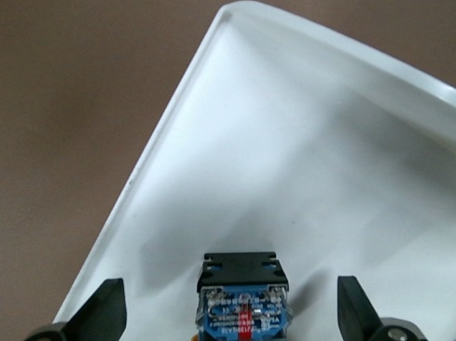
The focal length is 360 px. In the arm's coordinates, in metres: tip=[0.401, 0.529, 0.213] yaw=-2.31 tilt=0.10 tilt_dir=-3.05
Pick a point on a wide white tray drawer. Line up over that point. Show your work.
Wide white tray drawer: pixel (347, 170)
Where the gripper would land: (231, 282)
Offset right in the picture ≈ 0.054 m
Offset up in the picture ≈ 0.051 m
Picture right, in the arm's axes = (cos(yaw), sin(yaw)) = (cos(-2.31), sin(-2.31)) = (-0.674, -0.739)
Picture up, in the arm's axes = (-sin(yaw), cos(yaw)) = (0.739, -0.674)
Move = offset right × picture right + offset up × picture up = 0.054 × (-0.674, -0.739) + 0.051 × (0.739, -0.674) = (0.001, -0.074) m
New position = tip + move = (0.401, 0.529) + (0.001, -0.074) = (0.402, 0.455) m
Length of the move = √(0.001² + (-0.074)²) = 0.074 m
Lined up before the move (within 0.02 m)? 0.074 ≥ 0.02, so no
